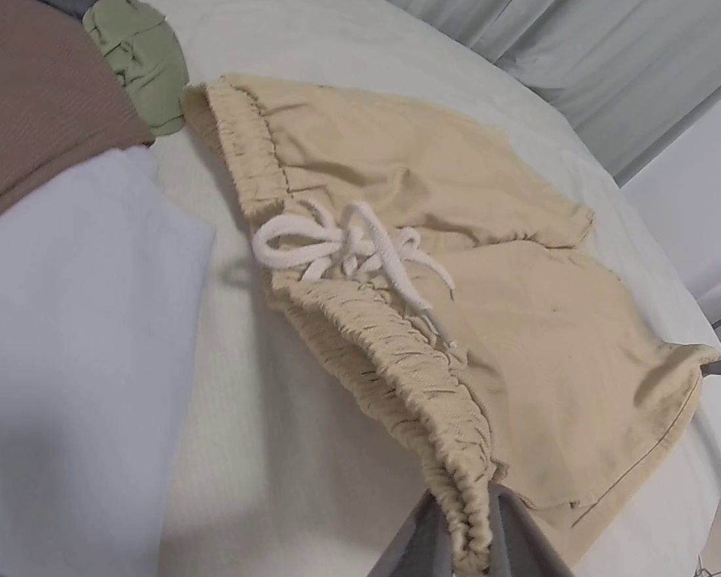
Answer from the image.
Prompt: In terms of distance from the camera, does pixel (325,427) exceed pixel (717,435)? True or false?
Response: False

Prompt: Distance of pixel (280,575) from the lens?
Response: 10.1 cm

Prompt: Please tell me the depth of pixel (161,230) as seen from the camera.
Response: 15.1 cm

Prompt: Estimate depth: pixel (201,497).
Response: 11.1 cm

Prompt: depth from camera for pixel (175,272)
Response: 14.7 cm

Prompt: the depth at pixel (448,124)?
Response: 35.8 cm

